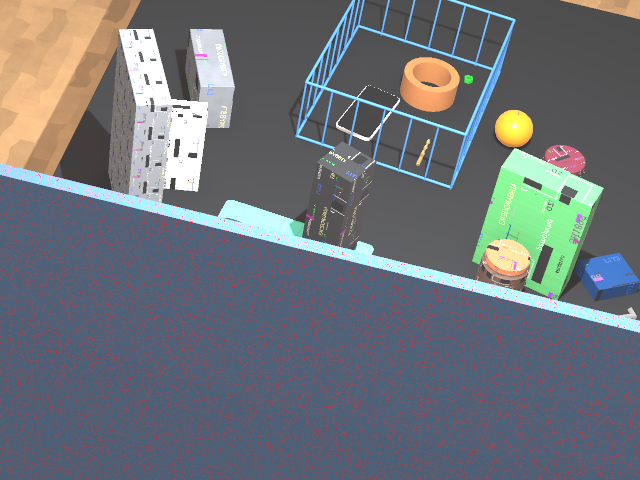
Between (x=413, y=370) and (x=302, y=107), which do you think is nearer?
(x=413, y=370)

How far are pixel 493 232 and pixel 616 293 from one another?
0.245m

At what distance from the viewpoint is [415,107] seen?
294.0 cm

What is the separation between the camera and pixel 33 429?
218.8 centimetres

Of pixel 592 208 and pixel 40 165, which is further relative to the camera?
pixel 40 165

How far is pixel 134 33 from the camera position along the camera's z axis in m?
2.466

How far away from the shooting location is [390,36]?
3087mm

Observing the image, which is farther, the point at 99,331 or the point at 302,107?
the point at 302,107

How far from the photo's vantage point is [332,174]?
8.082 feet

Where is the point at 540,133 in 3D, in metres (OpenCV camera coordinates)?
(0.424, -0.205, 2.942)

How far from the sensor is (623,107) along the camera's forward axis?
9.981ft

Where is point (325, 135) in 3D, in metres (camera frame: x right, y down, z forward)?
(0.010, -0.194, 2.841)

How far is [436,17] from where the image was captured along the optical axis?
3.024 metres

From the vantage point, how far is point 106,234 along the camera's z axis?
6.225ft

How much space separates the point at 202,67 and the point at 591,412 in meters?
1.132

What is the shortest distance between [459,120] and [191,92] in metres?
0.516

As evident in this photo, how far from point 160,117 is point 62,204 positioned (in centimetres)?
51.6
